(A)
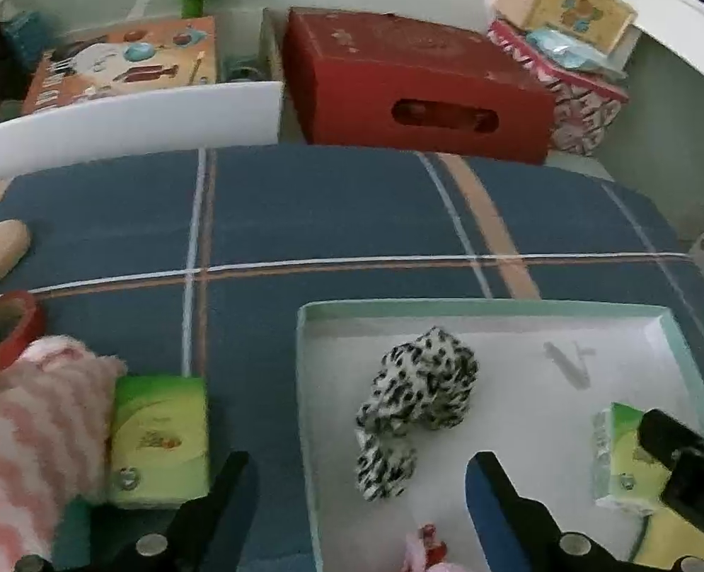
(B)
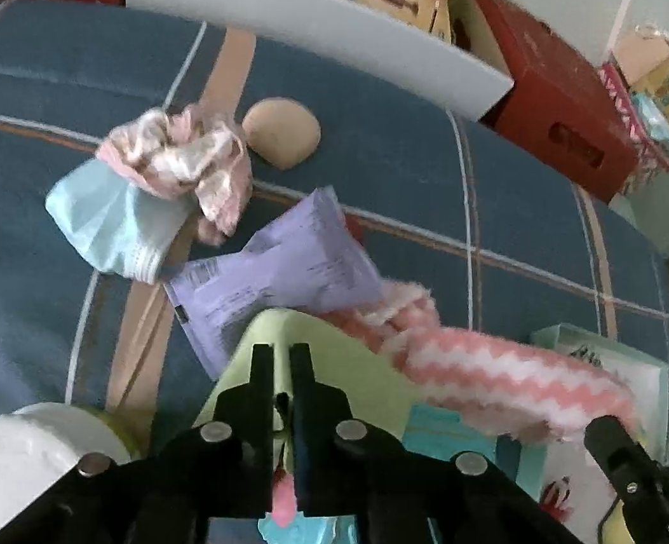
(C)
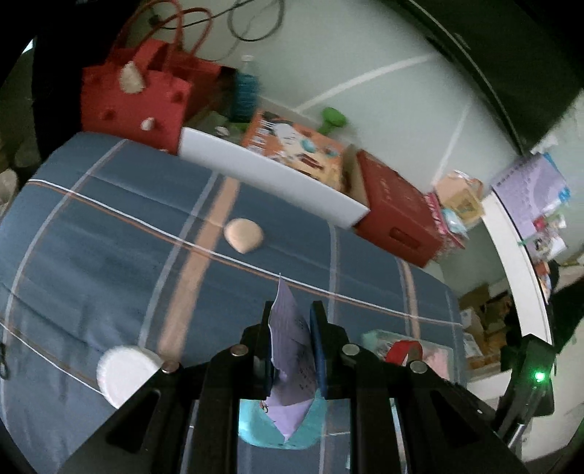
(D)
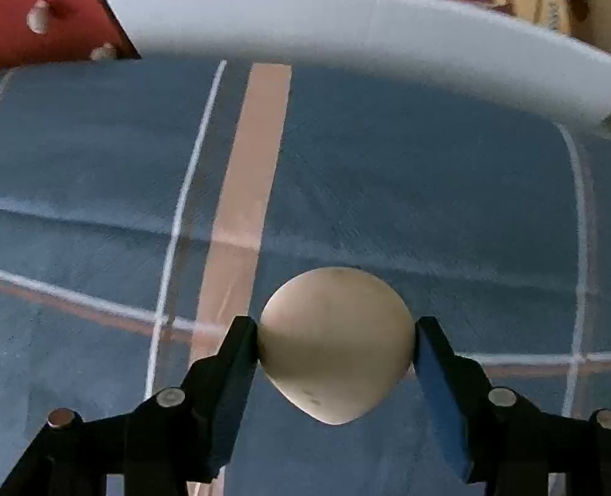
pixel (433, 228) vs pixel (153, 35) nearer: Pixel (433, 228)
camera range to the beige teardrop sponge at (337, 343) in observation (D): 108 millimeters
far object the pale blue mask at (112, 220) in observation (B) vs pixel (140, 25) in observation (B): Pixel (140, 25) in observation (B)
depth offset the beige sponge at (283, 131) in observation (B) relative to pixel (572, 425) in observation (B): 95 millimeters
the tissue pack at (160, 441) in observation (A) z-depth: 175 millimeters
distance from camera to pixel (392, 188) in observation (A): 359 millimeters
